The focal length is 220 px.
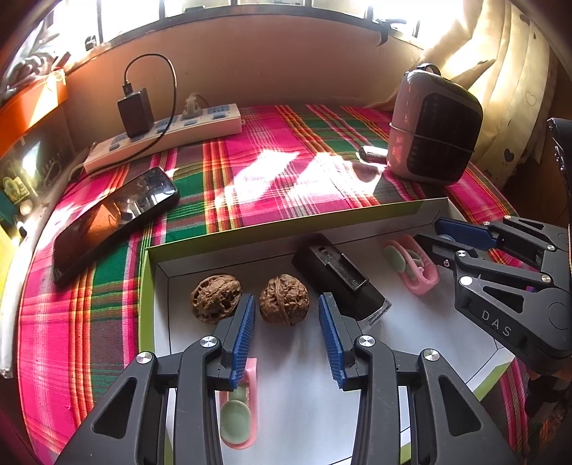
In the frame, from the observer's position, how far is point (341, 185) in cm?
21.0

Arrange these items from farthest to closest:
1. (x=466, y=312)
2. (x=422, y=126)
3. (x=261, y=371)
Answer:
(x=422, y=126), (x=261, y=371), (x=466, y=312)

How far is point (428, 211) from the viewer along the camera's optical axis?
0.531ft

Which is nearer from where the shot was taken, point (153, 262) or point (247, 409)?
point (247, 409)

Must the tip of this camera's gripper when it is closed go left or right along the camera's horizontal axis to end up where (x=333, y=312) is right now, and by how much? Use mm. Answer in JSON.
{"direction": "right", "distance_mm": 21}

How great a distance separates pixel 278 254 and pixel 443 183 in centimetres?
22.6

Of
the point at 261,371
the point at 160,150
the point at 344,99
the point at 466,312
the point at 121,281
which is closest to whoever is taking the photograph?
the point at 466,312

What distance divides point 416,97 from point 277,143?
17.5cm

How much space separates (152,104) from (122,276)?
370 mm

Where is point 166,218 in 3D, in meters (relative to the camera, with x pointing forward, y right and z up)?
(0.174, -0.106, 0.022)

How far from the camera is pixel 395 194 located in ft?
0.682

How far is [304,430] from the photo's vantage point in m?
0.087

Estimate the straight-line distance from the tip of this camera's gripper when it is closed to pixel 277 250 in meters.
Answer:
0.034

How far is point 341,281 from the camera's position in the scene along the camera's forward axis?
12.0 centimetres

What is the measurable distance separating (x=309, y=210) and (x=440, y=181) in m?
0.176

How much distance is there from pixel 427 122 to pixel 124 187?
12.64 inches

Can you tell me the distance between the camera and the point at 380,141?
0.289 meters

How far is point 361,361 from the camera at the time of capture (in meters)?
0.070

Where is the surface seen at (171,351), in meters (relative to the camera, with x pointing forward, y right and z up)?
(0.109, -0.069, -0.065)

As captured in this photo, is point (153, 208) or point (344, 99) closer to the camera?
point (153, 208)

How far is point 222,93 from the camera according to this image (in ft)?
1.123

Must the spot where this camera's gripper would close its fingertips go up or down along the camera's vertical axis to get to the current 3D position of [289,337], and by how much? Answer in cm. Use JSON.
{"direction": "down", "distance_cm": 2.1}

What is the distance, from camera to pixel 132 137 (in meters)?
0.237

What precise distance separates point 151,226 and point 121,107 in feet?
0.658

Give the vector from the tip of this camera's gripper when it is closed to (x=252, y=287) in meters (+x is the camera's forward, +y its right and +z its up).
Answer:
(0.008, -0.021, 0.006)

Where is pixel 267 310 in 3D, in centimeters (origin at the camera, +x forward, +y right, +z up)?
(11.3, -1.0, -3.6)
